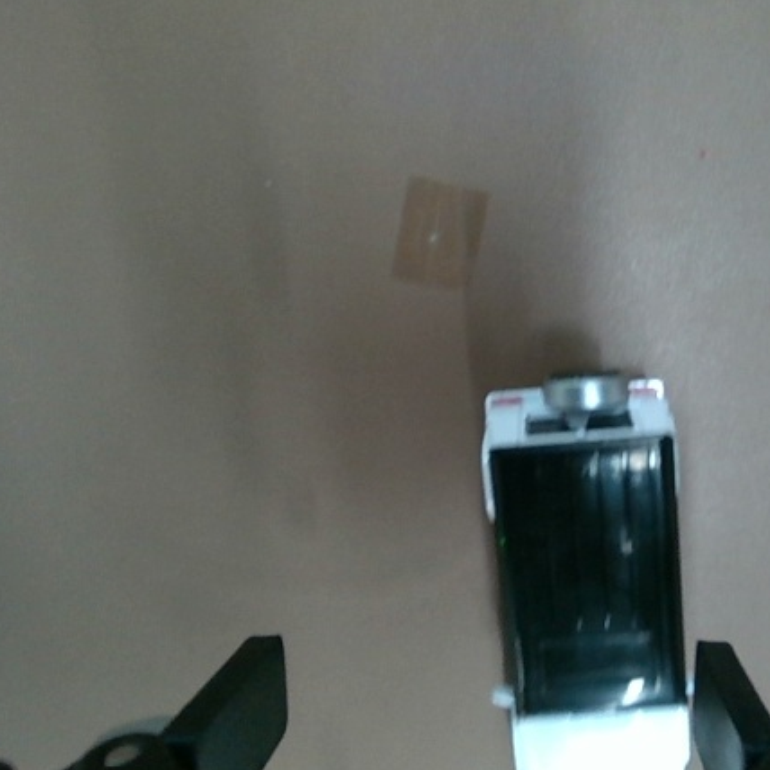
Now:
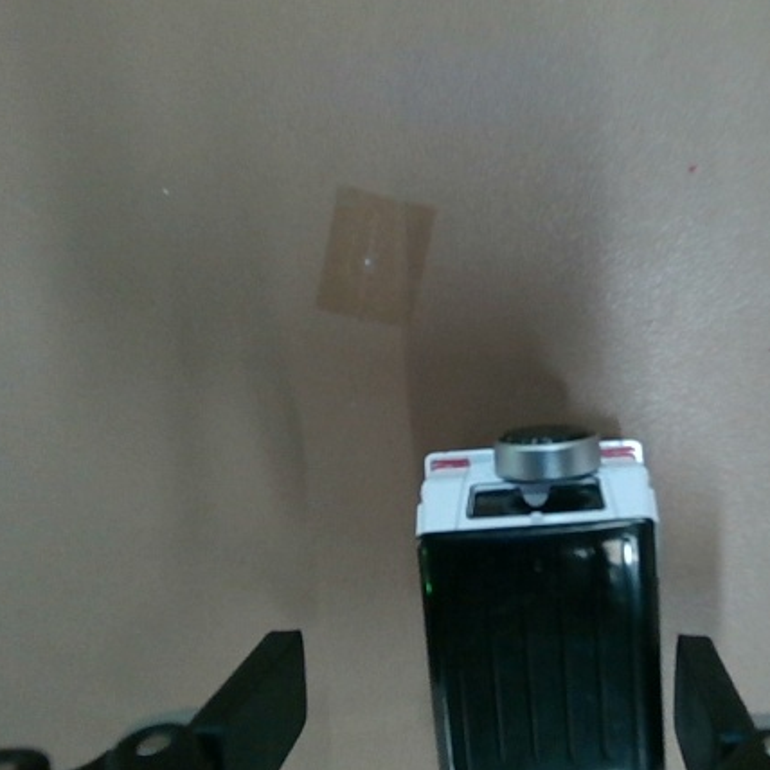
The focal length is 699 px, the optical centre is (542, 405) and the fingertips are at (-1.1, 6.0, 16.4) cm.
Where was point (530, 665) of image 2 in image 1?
[576, 553]
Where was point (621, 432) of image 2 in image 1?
[646, 375]
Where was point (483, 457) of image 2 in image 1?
[533, 395]
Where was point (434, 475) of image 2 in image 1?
[494, 410]
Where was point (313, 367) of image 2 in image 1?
[389, 327]
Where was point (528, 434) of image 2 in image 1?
[570, 373]
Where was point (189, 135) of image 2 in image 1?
[285, 137]
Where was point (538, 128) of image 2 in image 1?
[574, 123]
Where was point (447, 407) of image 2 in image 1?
[500, 357]
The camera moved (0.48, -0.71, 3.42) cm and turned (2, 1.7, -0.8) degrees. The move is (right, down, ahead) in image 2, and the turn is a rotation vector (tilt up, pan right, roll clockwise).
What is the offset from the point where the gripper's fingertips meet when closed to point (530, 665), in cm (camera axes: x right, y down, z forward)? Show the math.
Same point in image 1: (576, 553)
Lens distortion: small
Corrected for the turn = (576, 553) rotated by (-2, -1.7, 0.8) degrees = (553, 579)
Disparity in y = 579 − 665 = -86 px
Pixels from centre = 579 − 405 = 174 px
Depth = (focal length × move down − pixels from centre × move ahead) ÷ disparity = (699 × (-0.71) − 174 × 3.42) ÷ (-86) = (-496.29 − 595.08) ÷ (-86) = -1091.37 ÷ (-86) = 12.7 cm
Right of the camera = (x − centre x) × depth ÷ focal length = (530 − 542) × 12.7 ÷ 699 = -0.2 cm
Down from the camera = (y − centre y) × depth ÷ focal length = (665 − 405) × 12.7 ÷ 699 = 4.7 cm
From the fingertips = (right, down, depth) − fingertips = (-0.2, 4.7, 12.7) − (-1.1, 6.0, 16.4) = (0.9, -1.3, -3.7) cm
Would the fingertips close on that exact spot? maybe
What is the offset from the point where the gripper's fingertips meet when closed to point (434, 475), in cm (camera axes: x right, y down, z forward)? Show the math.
Same point in image 1: (494, 410)
Lens distortion: small
Corrected for the turn = (494, 410) rotated by (-2, -1.7, 0.8) degrees = (473, 434)
Disparity in y = 434 − 475 = -41 px
Pixels from centre = 434 − 405 = 29 px
Depth = (focal length × move down − pixels from centre × move ahead) ÷ disparity = (699 × (-0.71) − 29 × 3.42) ÷ (-41) = (-496.29 − 99.18) ÷ (-41) = -595.47 ÷ (-41) = 14.5 cm
Right of the camera = (x − centre x) × depth ÷ focal length = (434 − 542) × 14.5 ÷ 699 = -2.2 cm
Down from the camera = (y − centre y) × depth ÷ focal length = (475 − 405) × 14.5 ÷ 699 = 1.5 cm
From the fingertips = (right, down, depth) − fingertips = (-2.2, 1.5, 14.5) − (-1.1, 6.0, 16.4) = (-1.1, -4.5, -1.9) cm
Would the fingertips close on that exact spot? no
